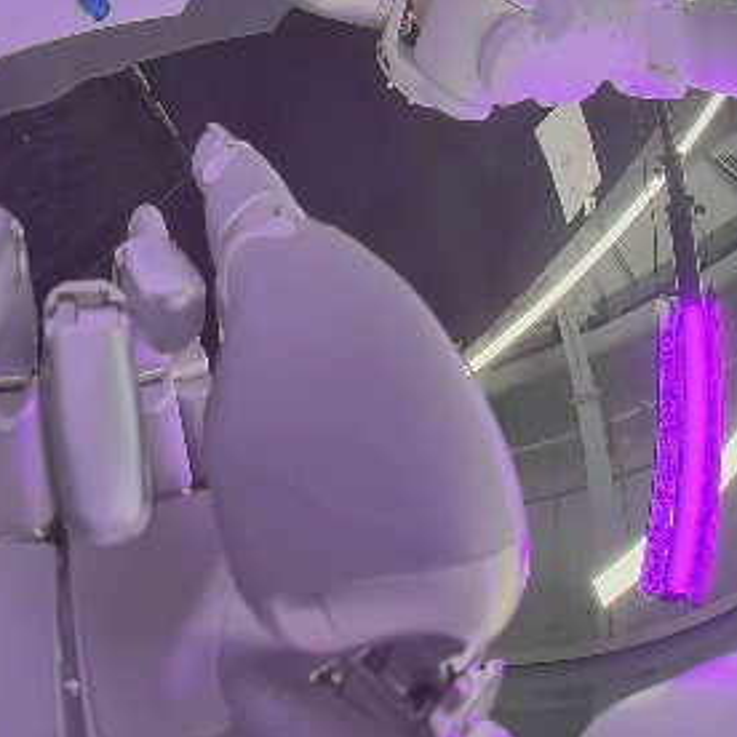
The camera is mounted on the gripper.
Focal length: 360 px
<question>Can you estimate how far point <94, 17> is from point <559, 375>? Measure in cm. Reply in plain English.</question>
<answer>The distance from point <559, 375> to point <94, 17> is 309.7 cm.</answer>
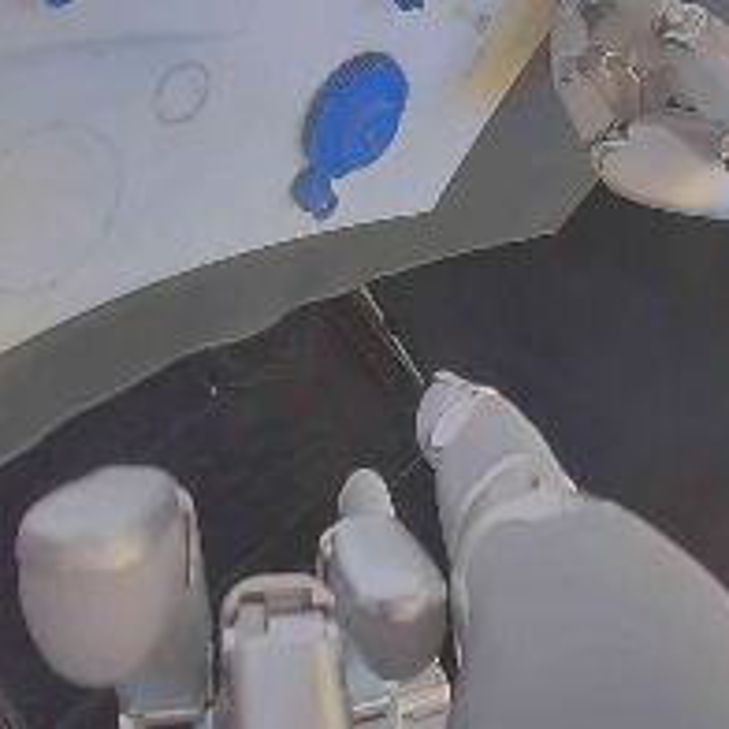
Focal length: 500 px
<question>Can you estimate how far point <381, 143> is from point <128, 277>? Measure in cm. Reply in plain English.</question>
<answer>The distance from point <128, 277> to point <381, 143> is 14.2 cm.</answer>
